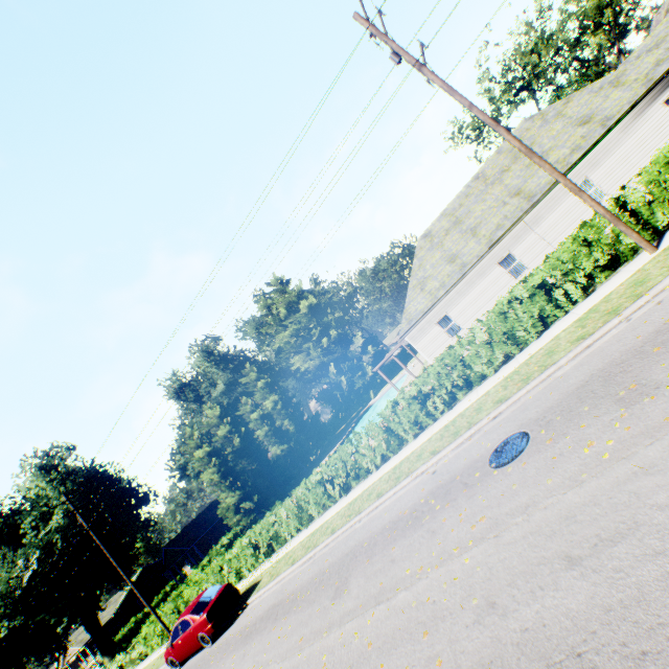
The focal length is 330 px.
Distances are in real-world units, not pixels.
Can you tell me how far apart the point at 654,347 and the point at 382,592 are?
23.6 feet

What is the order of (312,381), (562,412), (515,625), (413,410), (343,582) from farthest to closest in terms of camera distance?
1. (312,381)
2. (413,410)
3. (343,582)
4. (562,412)
5. (515,625)

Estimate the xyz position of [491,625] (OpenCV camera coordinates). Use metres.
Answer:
(2.05, 3.79, 4.36)

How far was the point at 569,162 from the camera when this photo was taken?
17.8 m

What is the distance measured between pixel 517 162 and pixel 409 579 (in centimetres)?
2345

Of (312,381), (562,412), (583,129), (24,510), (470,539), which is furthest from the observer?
(312,381)

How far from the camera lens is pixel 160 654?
2103 centimetres

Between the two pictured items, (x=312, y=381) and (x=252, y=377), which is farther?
(x=312, y=381)

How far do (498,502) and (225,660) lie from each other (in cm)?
1148

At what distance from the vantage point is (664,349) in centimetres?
597

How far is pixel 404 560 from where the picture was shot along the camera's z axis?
23.9ft

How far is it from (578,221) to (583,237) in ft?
29.2

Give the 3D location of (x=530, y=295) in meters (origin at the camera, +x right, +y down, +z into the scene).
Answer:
(6.71, -1.34, 11.45)

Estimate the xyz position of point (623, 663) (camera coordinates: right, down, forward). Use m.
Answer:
(2.61, 2.96, 3.02)

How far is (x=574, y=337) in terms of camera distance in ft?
30.2

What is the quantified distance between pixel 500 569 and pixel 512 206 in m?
20.0

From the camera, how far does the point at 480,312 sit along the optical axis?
2070 centimetres

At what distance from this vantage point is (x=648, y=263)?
9.13 m

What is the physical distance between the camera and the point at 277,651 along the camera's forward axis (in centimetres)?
867

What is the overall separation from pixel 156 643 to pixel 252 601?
16.8m

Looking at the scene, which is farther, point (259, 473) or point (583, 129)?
point (259, 473)

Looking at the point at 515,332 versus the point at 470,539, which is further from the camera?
the point at 515,332

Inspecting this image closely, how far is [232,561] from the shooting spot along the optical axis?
19.1 m
